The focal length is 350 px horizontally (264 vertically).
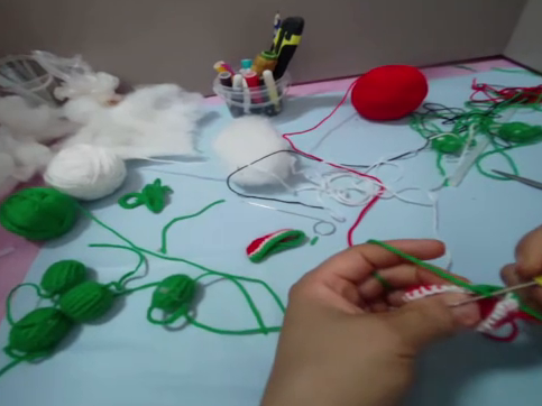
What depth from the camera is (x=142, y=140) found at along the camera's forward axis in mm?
401

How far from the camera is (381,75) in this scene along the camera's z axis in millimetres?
405

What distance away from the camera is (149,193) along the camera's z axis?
356 millimetres

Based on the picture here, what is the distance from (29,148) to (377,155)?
39.7cm

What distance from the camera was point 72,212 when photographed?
0.330m

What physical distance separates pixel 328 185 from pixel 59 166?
26.8 cm

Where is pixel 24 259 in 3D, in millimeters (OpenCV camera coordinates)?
(-234, 71, 322)

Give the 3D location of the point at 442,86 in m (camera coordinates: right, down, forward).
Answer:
(0.231, -0.215, 0.486)

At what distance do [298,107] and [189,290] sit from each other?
352mm

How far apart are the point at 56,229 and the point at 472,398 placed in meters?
0.339

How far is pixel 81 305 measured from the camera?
259mm

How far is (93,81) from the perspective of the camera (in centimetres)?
41.2

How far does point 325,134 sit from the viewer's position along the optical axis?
0.430 m

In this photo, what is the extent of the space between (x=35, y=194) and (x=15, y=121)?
16.5 cm

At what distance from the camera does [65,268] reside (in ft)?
0.922

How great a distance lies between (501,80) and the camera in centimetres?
47.8

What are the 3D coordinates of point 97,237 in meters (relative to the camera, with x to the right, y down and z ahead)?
(-0.167, 0.043, 0.329)

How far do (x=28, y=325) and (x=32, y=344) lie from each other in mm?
16
